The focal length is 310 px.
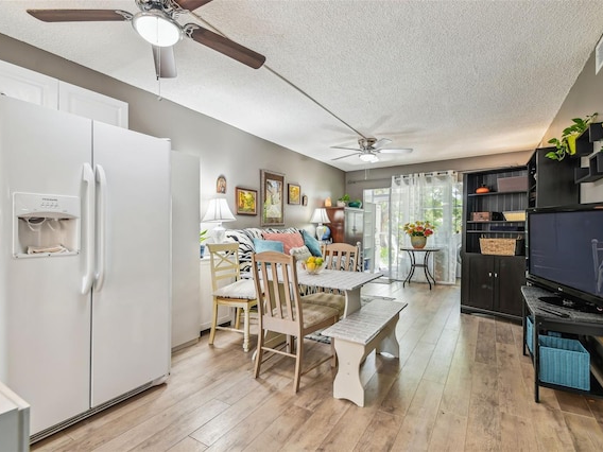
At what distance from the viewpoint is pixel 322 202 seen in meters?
6.60

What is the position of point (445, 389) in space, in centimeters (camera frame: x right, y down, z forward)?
(104, 118, 222)

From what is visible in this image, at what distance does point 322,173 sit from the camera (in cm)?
663

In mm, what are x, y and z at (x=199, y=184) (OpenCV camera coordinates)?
(-1042, -428, 3185)

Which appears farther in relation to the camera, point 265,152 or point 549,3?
point 265,152

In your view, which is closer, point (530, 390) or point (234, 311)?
point (530, 390)

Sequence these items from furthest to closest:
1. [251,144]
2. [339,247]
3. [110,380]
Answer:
[251,144] → [339,247] → [110,380]

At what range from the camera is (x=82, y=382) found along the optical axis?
1861 millimetres

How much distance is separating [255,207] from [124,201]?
274cm

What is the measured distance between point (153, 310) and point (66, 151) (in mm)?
1157

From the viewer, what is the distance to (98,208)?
1937 millimetres

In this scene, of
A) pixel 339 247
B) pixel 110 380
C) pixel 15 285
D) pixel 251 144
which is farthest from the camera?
pixel 251 144

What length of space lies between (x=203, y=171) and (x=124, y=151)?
1.85 metres

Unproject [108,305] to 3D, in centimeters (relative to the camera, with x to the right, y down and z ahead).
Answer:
(-122, 50, 199)

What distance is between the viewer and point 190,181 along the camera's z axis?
3.10m

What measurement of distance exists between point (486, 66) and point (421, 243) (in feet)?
11.4

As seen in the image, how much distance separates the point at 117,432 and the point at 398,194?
19.8 ft

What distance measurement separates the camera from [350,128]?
14.3 ft

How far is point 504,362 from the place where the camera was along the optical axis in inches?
104

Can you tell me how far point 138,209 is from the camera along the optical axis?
7.06 ft

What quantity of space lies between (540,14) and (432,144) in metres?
3.15

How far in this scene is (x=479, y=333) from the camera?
132 inches

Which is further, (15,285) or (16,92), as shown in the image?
(16,92)
